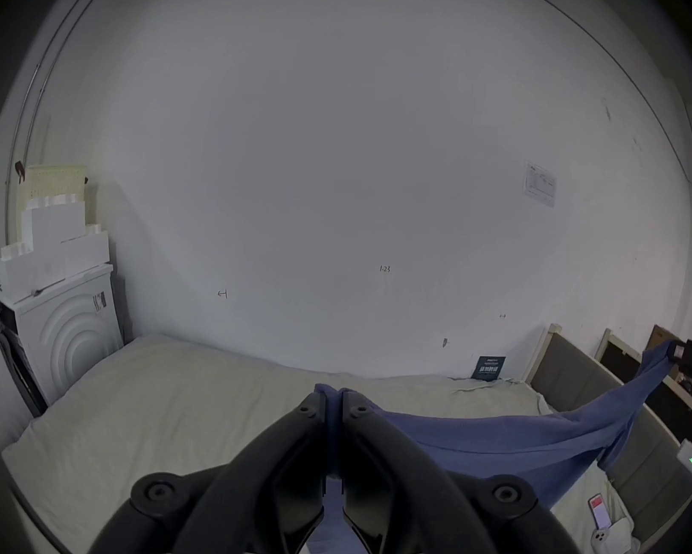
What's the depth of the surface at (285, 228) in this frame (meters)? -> Roughly 0.865 meters.
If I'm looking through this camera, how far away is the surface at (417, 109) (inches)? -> Maybe 29.6 inches.
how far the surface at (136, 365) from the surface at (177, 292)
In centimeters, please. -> Roughly 38.2 centimeters.
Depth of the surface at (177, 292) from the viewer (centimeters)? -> Depth: 92.1 centimeters.
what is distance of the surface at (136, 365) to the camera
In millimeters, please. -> About 668 millimeters from the camera.
